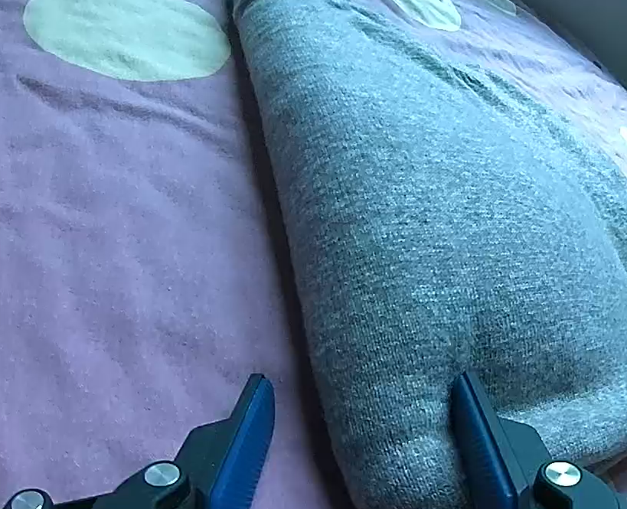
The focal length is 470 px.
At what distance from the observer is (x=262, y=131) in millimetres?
186

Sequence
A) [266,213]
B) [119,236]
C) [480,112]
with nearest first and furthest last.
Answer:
[119,236] → [266,213] → [480,112]

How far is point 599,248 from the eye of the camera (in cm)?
16.7

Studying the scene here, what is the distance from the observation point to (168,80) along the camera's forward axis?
0.18m

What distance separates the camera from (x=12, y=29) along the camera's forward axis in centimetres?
16.3

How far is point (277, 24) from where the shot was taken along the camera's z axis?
19.8cm

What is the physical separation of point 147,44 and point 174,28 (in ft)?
0.08

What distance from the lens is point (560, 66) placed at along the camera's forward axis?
21.66 inches

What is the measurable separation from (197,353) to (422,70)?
166 mm

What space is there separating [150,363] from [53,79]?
0.389 ft

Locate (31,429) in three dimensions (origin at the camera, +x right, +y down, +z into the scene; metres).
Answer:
(-0.065, 0.038, 0.091)

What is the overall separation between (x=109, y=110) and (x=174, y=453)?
12.0 centimetres

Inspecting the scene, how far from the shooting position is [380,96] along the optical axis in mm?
168

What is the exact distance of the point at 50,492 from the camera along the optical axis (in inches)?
3.35

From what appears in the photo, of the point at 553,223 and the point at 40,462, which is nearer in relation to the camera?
the point at 40,462

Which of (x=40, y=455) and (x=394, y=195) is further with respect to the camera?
(x=394, y=195)

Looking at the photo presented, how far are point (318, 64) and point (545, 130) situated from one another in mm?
148

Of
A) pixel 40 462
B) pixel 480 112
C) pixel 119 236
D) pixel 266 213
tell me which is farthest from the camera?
pixel 480 112

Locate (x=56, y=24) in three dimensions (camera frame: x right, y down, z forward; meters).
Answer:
(-0.117, -0.104, 0.176)

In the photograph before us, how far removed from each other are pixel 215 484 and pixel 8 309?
0.07 metres

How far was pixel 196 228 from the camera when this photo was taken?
144mm

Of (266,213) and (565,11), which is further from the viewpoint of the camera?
(565,11)

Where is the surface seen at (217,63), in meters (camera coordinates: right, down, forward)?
(-0.045, -0.087, 0.203)
